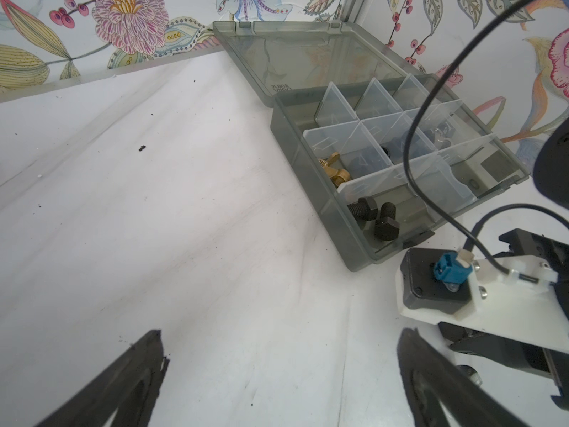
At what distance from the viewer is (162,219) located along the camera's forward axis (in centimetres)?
21.6

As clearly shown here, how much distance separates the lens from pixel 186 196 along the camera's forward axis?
232mm

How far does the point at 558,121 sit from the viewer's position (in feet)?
1.345

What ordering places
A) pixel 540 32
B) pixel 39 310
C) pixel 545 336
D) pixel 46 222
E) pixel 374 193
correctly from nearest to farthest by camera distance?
1. pixel 545 336
2. pixel 39 310
3. pixel 46 222
4. pixel 374 193
5. pixel 540 32

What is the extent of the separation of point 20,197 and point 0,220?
21 mm

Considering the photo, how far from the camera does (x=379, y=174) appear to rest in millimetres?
231

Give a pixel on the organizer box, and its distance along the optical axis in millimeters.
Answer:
(333, 214), 226 millimeters

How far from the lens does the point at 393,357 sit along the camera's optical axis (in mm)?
214

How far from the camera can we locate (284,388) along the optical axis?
0.183m

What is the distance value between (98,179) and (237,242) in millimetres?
138

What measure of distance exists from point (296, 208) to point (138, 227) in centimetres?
14.9

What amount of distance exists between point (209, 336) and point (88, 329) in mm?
83

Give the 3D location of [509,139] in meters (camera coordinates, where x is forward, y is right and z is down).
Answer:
(0.467, 0.438, -0.135)

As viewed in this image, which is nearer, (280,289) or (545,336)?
(545,336)

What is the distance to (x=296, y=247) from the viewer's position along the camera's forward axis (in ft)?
0.779

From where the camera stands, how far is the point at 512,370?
0.778 feet

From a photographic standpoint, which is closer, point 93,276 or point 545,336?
point 545,336

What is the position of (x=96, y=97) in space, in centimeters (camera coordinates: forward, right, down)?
(25.7, -20.6, -12.0)
